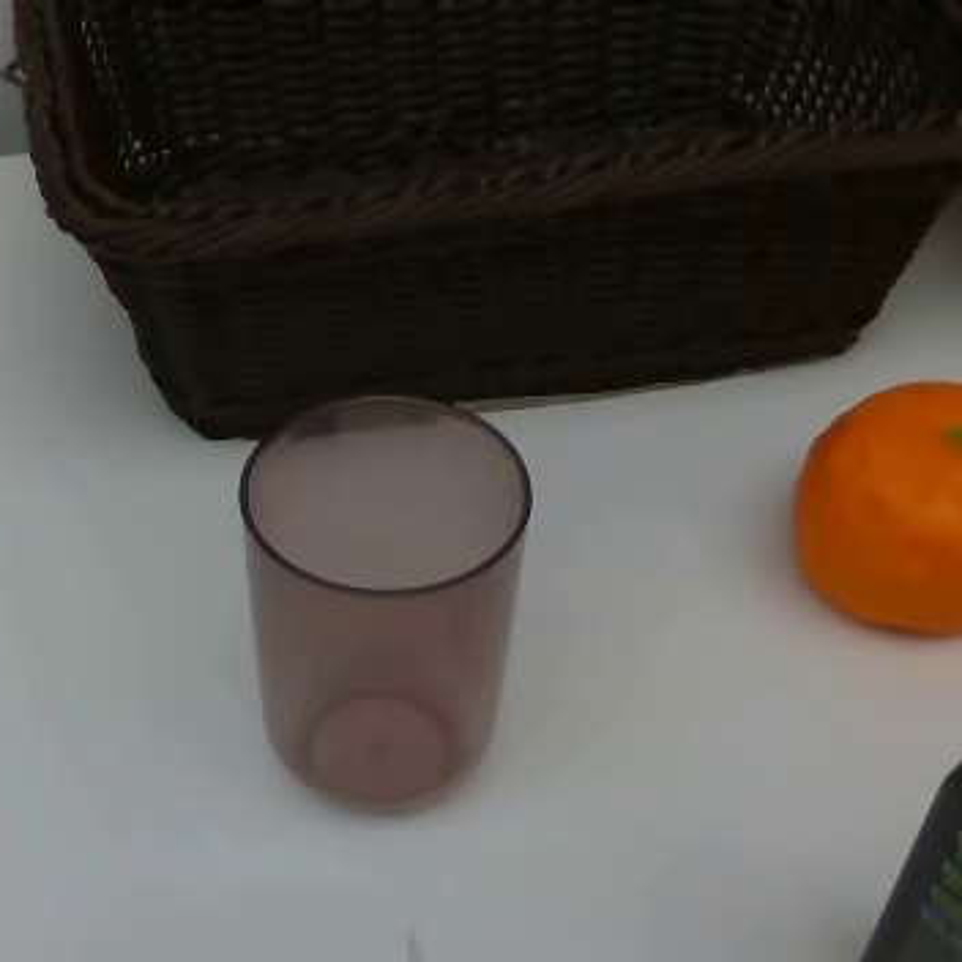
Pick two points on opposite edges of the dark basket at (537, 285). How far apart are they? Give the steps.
Real size: about 26.9 cm
Edges: (53, 220), (933, 220)
Apparent size = 933 - 53 = 880 px
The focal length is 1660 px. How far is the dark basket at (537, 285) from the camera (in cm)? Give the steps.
Distance from the camera = focal length * real size / apparent size = 1660 * 26.9 / 880 = 50.7 cm
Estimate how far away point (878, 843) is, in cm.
44.6
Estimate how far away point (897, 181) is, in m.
0.496
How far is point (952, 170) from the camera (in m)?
0.498
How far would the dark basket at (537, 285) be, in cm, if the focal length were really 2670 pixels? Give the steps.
Distance from the camera = focal length * real size / apparent size = 2670 * 26.9 / 880 = 81.6 cm
